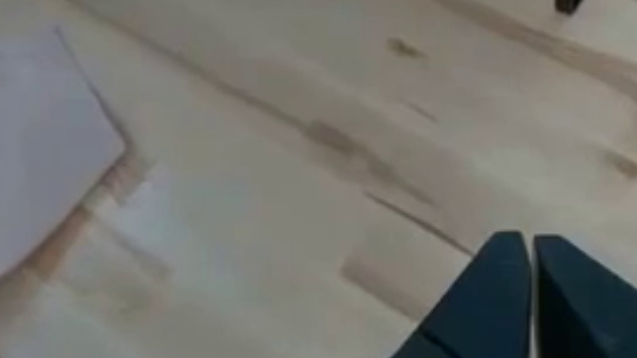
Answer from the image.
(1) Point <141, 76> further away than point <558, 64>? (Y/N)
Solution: Y
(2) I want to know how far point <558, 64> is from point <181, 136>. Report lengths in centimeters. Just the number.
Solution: 22.0
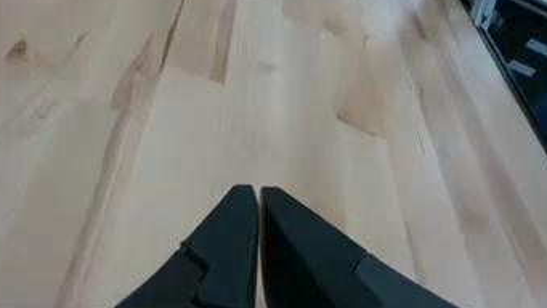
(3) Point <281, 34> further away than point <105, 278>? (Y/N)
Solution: Y
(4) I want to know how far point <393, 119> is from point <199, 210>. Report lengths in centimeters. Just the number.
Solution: 20.7
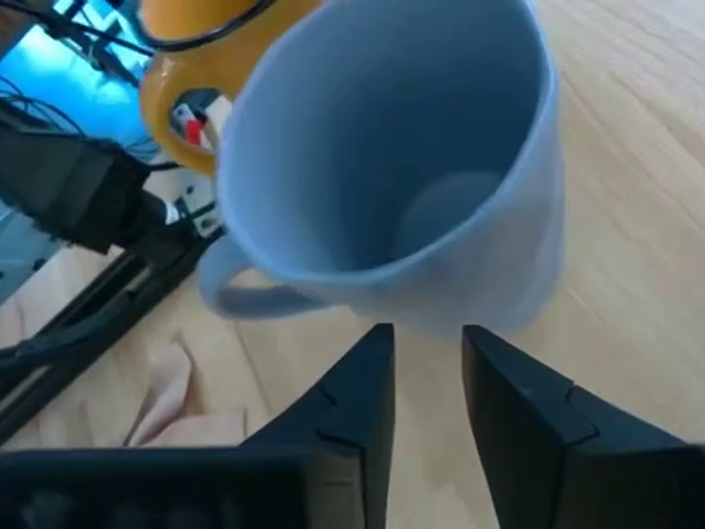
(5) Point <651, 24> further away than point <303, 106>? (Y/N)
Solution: Y
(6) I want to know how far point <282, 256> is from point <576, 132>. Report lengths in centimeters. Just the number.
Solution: 13.1
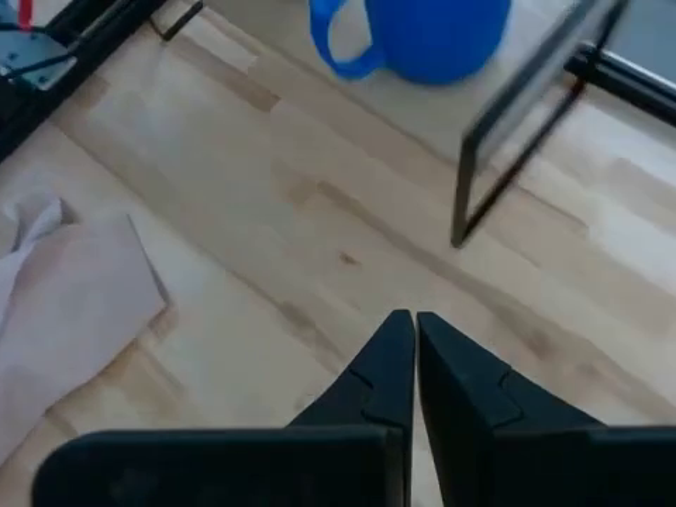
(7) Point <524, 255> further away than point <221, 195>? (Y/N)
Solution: N
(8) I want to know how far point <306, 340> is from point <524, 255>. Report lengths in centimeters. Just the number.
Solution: 20.1
